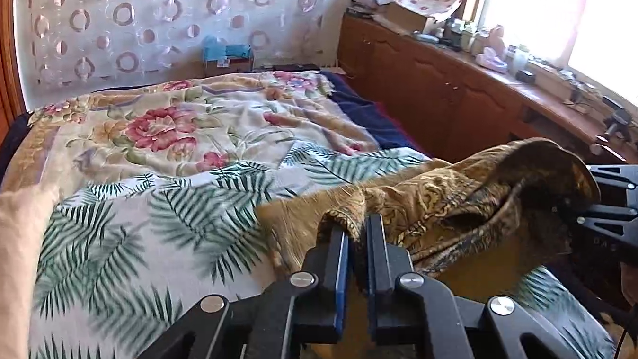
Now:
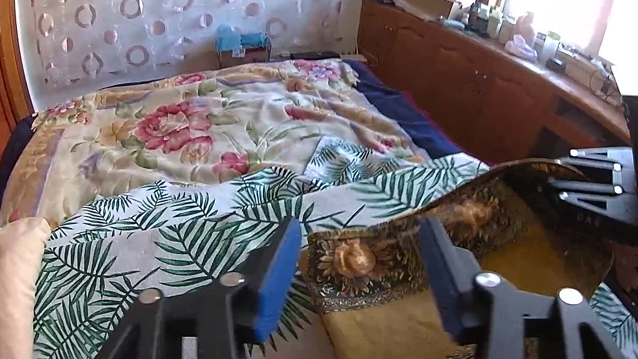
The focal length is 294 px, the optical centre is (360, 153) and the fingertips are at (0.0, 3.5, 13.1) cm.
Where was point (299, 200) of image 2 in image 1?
[262, 176]
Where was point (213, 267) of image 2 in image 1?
[192, 220]
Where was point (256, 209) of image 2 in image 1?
[228, 182]
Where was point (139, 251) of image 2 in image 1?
[135, 209]
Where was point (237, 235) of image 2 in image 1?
[212, 198]
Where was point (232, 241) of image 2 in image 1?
[208, 201]
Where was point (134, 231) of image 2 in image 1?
[131, 196]
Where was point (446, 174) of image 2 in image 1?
[389, 162]
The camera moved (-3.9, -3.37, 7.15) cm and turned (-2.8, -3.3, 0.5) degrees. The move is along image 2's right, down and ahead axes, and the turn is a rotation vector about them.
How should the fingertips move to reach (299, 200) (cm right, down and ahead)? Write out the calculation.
Same point in image 1: (262, 176)
Lens distortion: small
Without the rotation = (262, 176) rotated by (2.8, 3.3, -0.5) degrees = (281, 162)
Disparity in y = 162 - 200 = -38 px
Pixels from centre = 162 - 153 = 9 px
Depth = (focal length × move down - pixels from centre × move ahead) / disparity = (294 × (-3.37) - 9 × 7.15) / (-38) = (-990.78 - 64.35) / (-38) = -1055.13 / (-38) = 27.8 cm
Right of the camera ≈ -5.9 cm
Down from the camera ≈ 4.6 cm
From the fingertips = (right, down, depth) - fingertips = (-5.9, 4.6, 27.8) - (0.0, 3.5, 13.1) = (-5.9, 1.1, 14.7) cm
Between the fingers? no
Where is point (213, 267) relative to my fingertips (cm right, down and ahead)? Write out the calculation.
Same point in image 1: (192, 220)
Lens distortion: too large to triangulate
Depth by eye ≈ 20.0 cm
Right of the camera ≈ -11.7 cm
Down from the camera ≈ 9.1 cm
From the fingertips = (right, down, depth) - fingertips = (-11.7, 9.1, 20.0) - (0.0, 3.5, 13.1) = (-11.7, 5.6, 6.9) cm
Between the fingers? no
